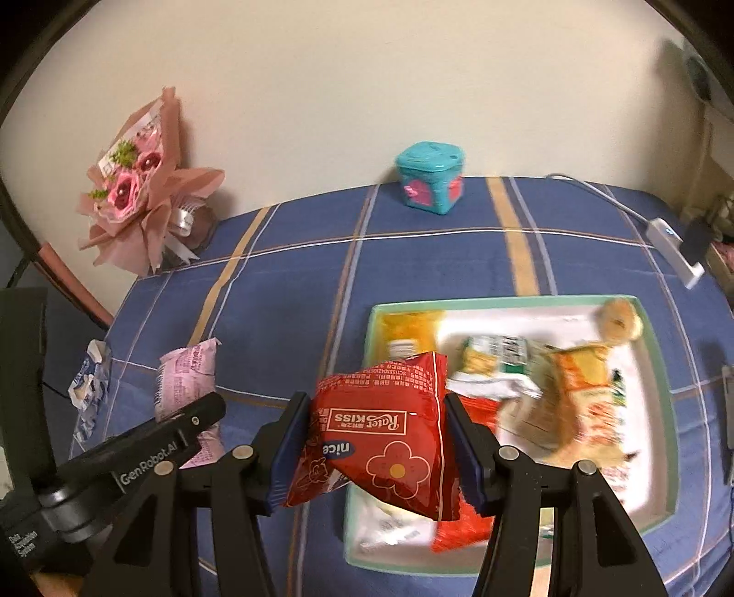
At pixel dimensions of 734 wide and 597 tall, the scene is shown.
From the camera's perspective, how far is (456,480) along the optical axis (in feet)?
0.274

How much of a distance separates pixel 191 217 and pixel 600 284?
61.1cm

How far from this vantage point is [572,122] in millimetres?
281

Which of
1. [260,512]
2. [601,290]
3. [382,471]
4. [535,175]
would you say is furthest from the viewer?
[535,175]

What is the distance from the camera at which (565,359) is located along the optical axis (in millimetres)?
173

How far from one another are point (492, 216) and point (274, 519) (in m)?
0.437

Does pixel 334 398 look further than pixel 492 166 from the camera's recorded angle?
No

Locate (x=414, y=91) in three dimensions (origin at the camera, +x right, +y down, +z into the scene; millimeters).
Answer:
(64, -347, 314)

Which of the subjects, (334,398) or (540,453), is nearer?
(334,398)

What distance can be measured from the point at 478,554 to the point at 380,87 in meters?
0.562

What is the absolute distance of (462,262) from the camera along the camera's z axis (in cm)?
31.0

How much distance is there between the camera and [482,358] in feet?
0.671

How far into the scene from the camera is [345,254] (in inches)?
14.36

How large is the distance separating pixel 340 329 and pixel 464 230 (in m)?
0.203

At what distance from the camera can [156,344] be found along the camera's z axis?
38.0cm

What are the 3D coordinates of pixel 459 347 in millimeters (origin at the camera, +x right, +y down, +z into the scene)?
(82, 23, 255)

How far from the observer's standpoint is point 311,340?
30.5 centimetres

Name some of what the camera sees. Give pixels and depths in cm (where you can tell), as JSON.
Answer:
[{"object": "blue plaid tablecloth", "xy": [298, 294], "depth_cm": 34.7}, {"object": "pink bouquet", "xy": [137, 183]}, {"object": "teal box", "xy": [431, 188], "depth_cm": 34.1}, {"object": "green-rimmed tray", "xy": [504, 301], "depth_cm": 24.4}, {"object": "red snack bag", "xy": [385, 436], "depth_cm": 9.2}, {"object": "blue-white wrapper", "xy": [90, 385]}]
